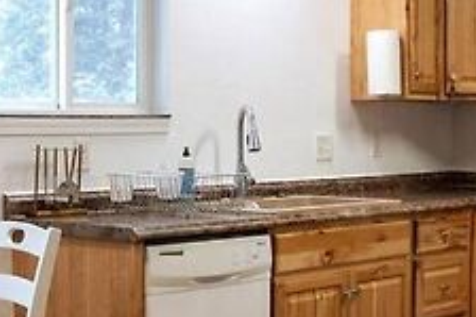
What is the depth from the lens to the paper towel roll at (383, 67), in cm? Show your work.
Opposite edges: (381, 29), (383, 97)
True span parallel to the image plane ≈ 29.6 cm
Span in the image = √((383 − 381)² + (97 − 29)²) = 68 px
Focal length ≈ 1200 px
Depth = focal length × true span ÷ span in the image = 1200 × 29.6 ÷ 68 = 522.4 cm
